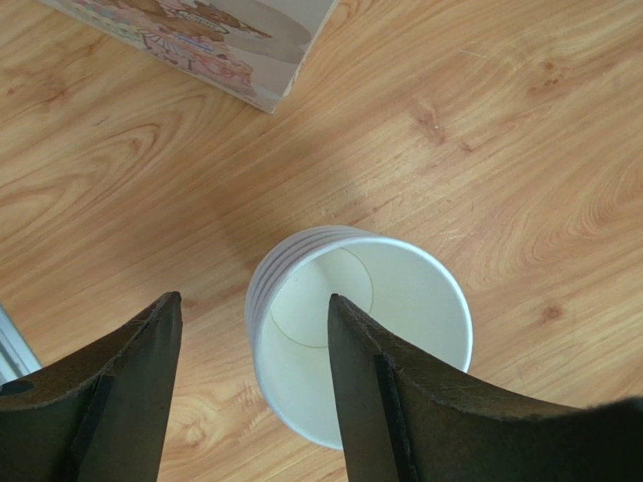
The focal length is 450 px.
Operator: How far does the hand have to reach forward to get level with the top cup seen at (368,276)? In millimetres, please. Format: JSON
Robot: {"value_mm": 83}
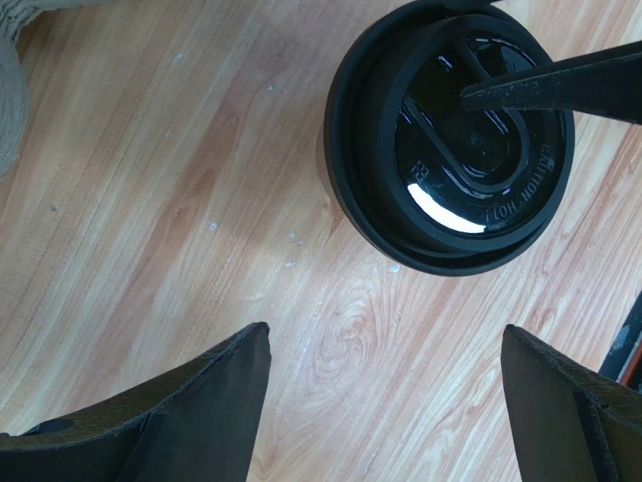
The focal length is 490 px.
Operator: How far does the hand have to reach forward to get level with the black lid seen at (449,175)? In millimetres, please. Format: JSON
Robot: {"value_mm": 38}
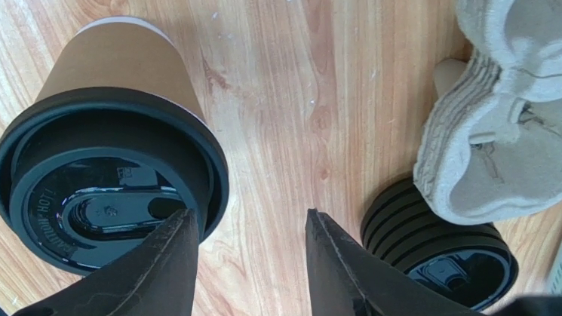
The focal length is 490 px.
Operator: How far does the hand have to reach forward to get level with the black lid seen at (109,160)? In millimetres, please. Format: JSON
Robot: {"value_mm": 22}
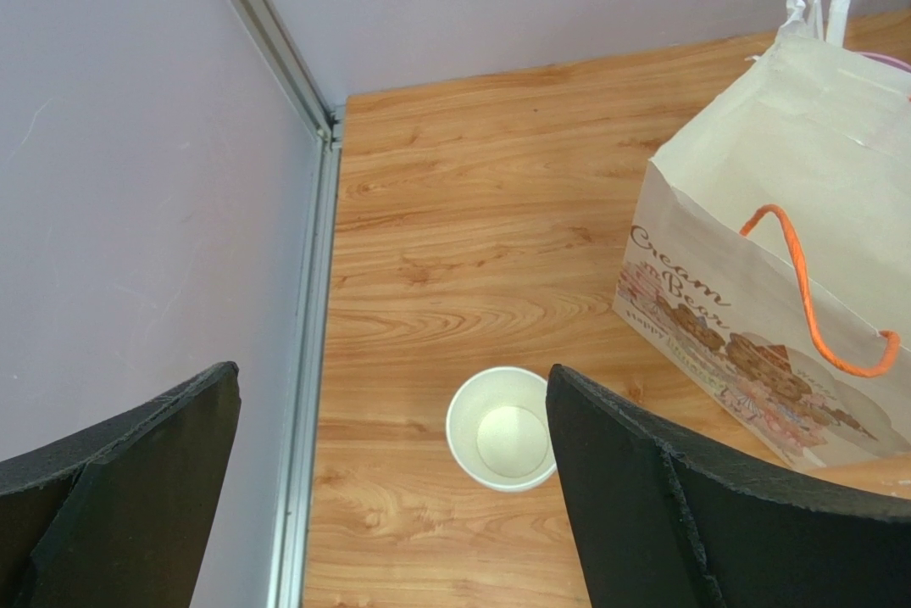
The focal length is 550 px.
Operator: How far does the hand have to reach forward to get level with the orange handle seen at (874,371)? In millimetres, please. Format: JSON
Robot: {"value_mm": 38}
